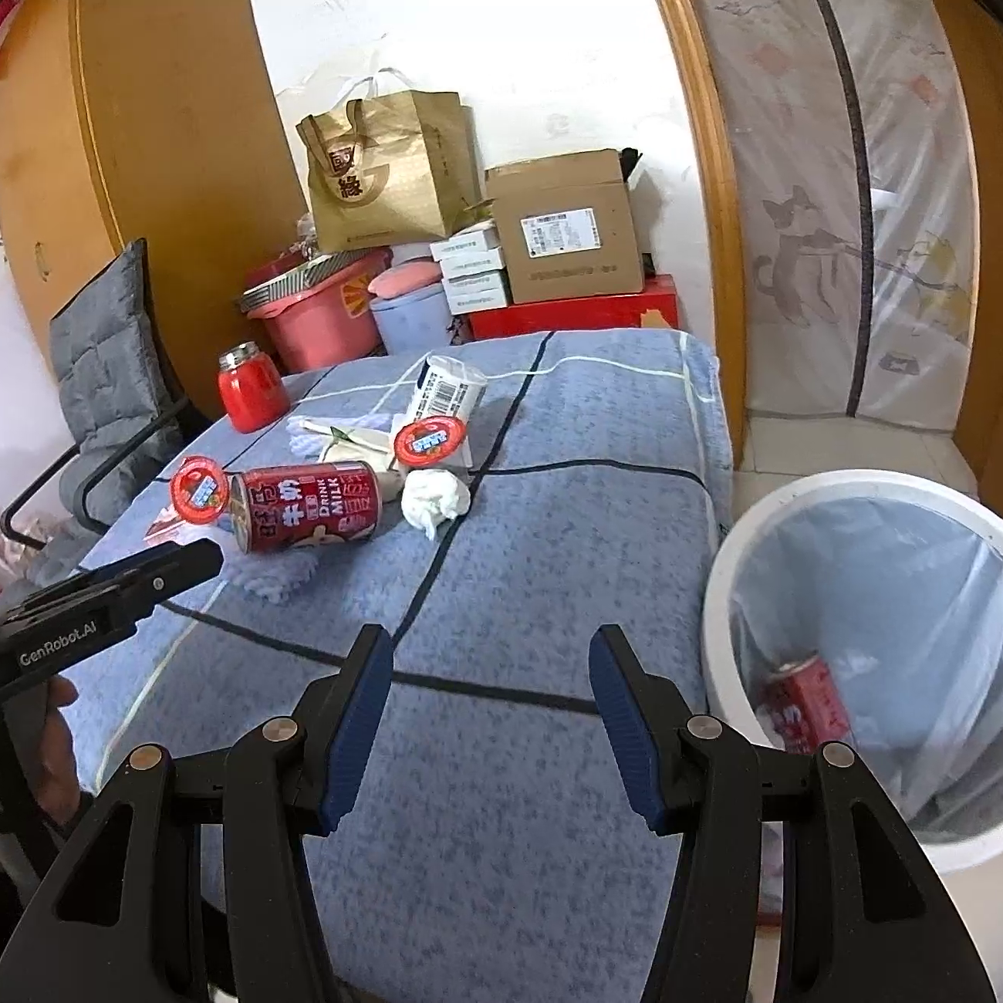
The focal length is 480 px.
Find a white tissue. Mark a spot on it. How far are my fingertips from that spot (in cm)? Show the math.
Where the fingertips would meet: at (490, 650), depth ≈ 12.9 cm
White tissue: at (433, 496), depth ≈ 27.7 cm
Forward = object depth - fingertip depth = 27.7 - 12.9 = 14.8 cm
Right of the fingertips ≈ -3.2 cm
Down from the fingertips ≈ -5.0 cm
Straight-line distance = √(forward² + right² + down²) = √(14.8² + (-3.2)² + (-5.0)²) = 15.9 cm
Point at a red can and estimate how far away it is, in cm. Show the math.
Location: (317, 503)
Edges: (301, 465), (309, 544)
Size in the image = √((309 - 301)² + (544 - 465)²) = 79 px
True size ≈ 4.7 cm
Distance = focal length × true size / size in the image = 480 × 4.7 / 79 = 28.6 cm
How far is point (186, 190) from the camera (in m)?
0.661
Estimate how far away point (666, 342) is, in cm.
44.9
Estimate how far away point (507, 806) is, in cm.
15.1
